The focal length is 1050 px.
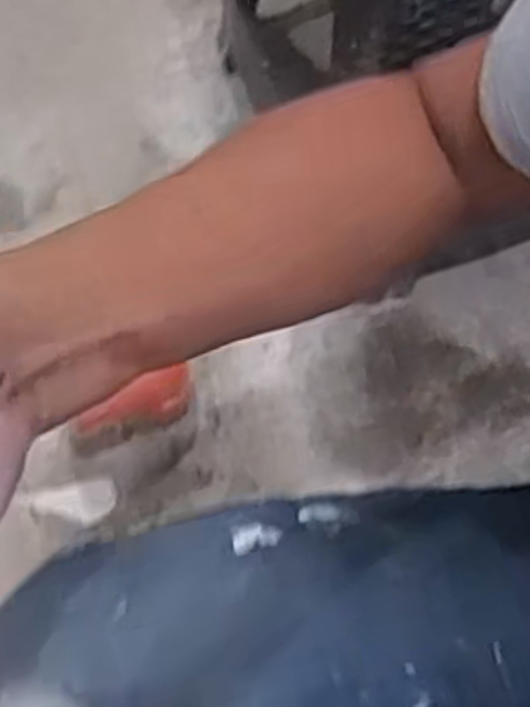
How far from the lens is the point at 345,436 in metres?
0.92

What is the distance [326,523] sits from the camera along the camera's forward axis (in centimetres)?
59.8

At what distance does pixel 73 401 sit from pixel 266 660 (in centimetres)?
24.4

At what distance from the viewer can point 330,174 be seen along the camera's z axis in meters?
0.40

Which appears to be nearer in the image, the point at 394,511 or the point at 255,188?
the point at 255,188

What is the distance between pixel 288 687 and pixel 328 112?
0.29m

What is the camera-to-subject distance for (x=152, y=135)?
103.7 centimetres

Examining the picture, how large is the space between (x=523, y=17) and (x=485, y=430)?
568mm

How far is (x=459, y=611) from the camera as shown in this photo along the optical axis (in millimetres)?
532

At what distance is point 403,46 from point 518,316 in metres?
0.35

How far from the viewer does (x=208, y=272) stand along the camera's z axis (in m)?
0.39

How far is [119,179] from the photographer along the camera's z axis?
102.2cm

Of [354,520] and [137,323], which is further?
[354,520]

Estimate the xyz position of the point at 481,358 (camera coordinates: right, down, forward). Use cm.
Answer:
(19.3, 0.4, 93.7)

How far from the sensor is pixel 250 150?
1.351 feet

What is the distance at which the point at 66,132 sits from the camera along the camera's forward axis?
1031mm

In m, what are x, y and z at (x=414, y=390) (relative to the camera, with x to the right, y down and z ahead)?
(0.132, 0.032, 0.933)

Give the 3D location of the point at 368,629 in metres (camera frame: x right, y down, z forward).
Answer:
(0.053, 0.137, 0.545)

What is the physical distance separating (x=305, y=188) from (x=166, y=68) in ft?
2.33

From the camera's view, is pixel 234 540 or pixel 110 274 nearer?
pixel 110 274
